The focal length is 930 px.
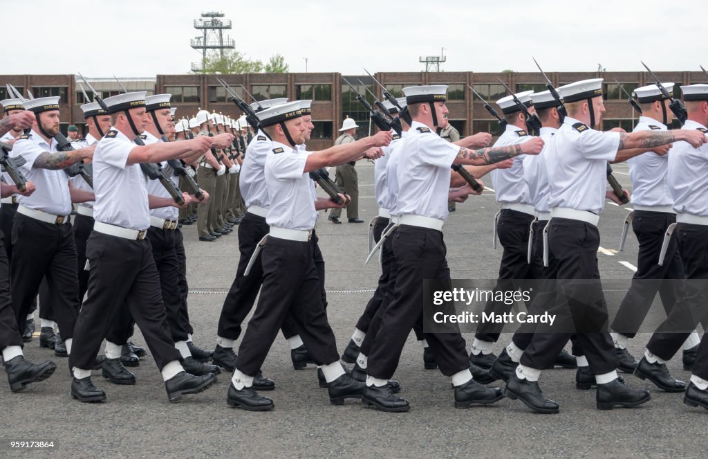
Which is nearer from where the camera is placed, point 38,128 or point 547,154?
point 547,154

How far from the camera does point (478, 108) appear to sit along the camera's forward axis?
256 feet

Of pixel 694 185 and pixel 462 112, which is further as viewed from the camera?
pixel 462 112

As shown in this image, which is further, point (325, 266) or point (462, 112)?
point (462, 112)

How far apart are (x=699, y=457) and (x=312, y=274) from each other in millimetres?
2830

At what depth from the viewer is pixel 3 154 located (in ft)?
24.1

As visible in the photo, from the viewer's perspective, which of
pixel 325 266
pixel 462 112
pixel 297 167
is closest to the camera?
pixel 297 167

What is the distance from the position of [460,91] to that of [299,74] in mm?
13809

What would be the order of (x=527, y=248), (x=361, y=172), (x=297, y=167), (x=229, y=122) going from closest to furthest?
(x=297, y=167) → (x=527, y=248) → (x=229, y=122) → (x=361, y=172)

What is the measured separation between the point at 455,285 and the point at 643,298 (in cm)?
174

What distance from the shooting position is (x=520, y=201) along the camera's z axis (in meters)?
7.97

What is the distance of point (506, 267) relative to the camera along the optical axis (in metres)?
7.85

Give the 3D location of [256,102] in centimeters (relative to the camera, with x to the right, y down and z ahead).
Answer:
(-98, -127, 931)

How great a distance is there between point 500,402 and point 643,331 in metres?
2.47

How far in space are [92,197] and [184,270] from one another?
106cm

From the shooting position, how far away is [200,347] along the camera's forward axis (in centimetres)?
841

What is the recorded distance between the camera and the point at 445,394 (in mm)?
6805

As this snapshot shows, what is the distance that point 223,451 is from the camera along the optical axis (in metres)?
5.45

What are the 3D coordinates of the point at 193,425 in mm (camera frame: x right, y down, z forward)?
(-1038, 1263, 5988)

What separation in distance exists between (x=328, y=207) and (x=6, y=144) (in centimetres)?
268

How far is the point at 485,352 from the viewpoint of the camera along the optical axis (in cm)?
772

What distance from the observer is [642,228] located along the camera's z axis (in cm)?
780

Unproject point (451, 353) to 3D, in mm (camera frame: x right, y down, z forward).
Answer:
(670, 847, 6352)
